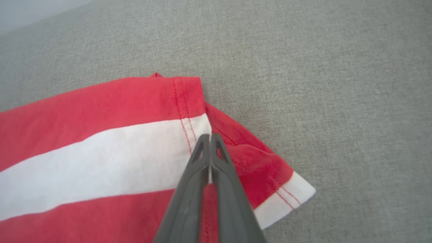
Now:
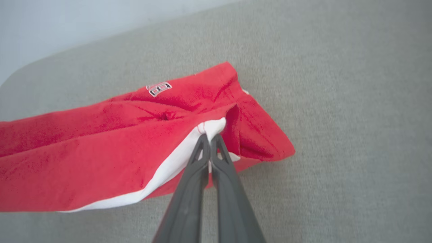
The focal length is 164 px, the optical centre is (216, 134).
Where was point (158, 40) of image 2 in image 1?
[104, 24]
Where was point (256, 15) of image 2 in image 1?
out of view
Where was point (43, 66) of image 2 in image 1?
out of view
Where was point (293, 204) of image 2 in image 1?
out of view
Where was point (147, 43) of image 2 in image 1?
[89, 28]
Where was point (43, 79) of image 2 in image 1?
out of view
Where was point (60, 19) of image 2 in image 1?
out of view
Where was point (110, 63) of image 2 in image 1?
[36, 62]
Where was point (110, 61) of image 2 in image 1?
[36, 59]
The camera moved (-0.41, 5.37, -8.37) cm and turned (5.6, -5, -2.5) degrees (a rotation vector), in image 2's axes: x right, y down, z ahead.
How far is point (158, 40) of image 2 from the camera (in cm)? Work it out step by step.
Same point in image 1: (104, 24)
Lens distortion: too large to triangulate
Depth ≈ 29.1 cm
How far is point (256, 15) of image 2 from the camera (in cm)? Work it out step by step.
Same point in image 1: out of view, so can't triangulate
Depth ≈ 25.8 cm
